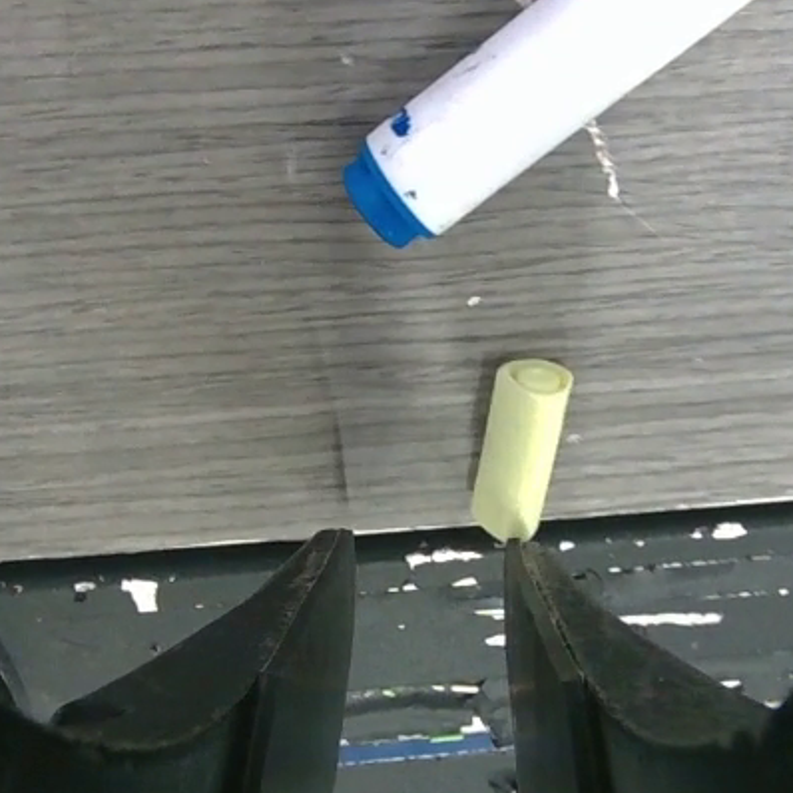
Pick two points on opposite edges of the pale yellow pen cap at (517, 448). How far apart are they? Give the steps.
Physical size ≈ 1.2 cm
Edge pixels: (482, 440), (554, 457)
Size in the image = √((554 - 482)² + (457 - 440)²) = 74 px
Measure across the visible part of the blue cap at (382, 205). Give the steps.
Physical size ≈ 1.2 cm
Edge pixels: (351, 162), (408, 241)
Size in the image = √((408 - 351)² + (241 - 162)²) = 97 px
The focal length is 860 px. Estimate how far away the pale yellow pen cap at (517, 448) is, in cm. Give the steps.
Depth = focal length · physical size / size in the image = 860 · 1.2 / 74 = 13.9 cm
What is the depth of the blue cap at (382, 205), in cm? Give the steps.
Depth = focal length · physical size / size in the image = 860 · 1.2 / 97 = 10.6 cm
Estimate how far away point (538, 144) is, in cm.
10.7
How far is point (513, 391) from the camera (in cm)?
13.8
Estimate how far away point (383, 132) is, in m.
0.106
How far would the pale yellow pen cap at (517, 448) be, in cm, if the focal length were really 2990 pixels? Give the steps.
Depth = focal length · physical size / size in the image = 2990 · 1.2 / 74 = 48.5 cm
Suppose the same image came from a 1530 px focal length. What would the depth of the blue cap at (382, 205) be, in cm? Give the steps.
Depth = focal length · physical size / size in the image = 1530 · 1.2 / 97 = 18.9 cm
